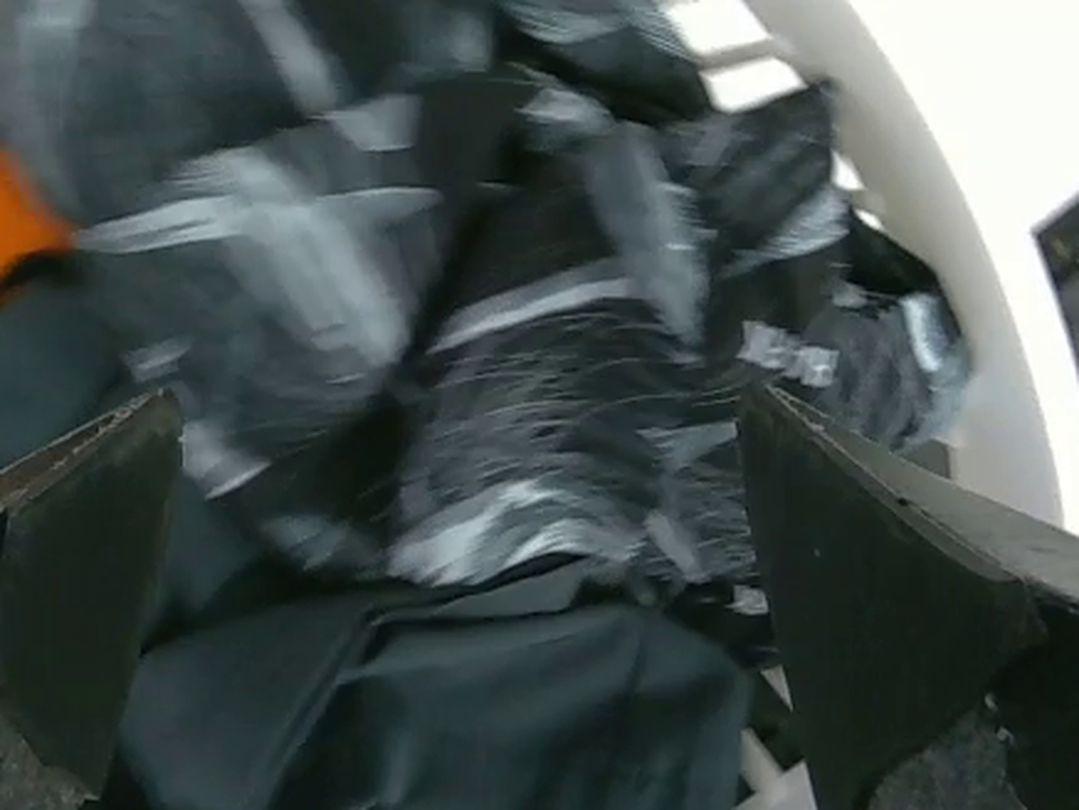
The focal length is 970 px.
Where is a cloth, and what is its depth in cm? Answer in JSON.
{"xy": [435, 233], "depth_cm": 20.9}
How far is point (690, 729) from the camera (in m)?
0.275
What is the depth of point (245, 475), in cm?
23.0
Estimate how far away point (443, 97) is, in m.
0.207
